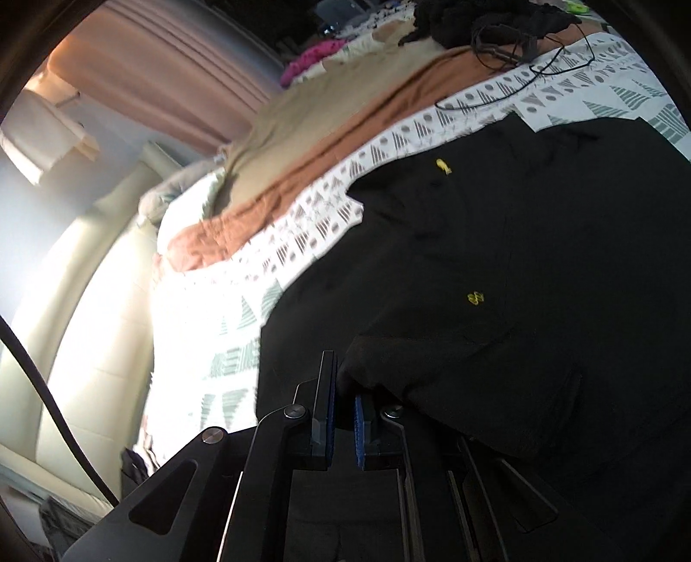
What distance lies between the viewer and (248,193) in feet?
2.567

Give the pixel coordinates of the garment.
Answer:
(540, 260)

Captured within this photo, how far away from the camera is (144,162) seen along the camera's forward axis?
3.820ft

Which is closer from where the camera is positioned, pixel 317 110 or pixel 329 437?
pixel 329 437

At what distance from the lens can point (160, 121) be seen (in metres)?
0.948

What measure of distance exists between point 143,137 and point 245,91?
2.199 feet

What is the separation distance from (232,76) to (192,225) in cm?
78.6

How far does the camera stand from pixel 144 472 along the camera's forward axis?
486 mm

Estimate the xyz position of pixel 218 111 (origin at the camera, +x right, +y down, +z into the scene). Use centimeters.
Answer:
(-58.7, -87.8, 97.4)

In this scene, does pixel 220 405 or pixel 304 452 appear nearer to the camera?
pixel 304 452

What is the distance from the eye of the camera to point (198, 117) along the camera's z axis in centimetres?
98.0

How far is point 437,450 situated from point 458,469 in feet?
0.047

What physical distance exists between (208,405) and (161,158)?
1427 millimetres

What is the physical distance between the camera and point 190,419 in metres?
0.485

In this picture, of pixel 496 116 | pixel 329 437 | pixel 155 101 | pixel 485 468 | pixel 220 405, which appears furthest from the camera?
pixel 155 101

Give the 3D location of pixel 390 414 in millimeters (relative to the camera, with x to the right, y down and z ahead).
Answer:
(16, 38, 79)

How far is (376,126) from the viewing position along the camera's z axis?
0.498 metres

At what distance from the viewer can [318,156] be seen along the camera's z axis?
0.592 m
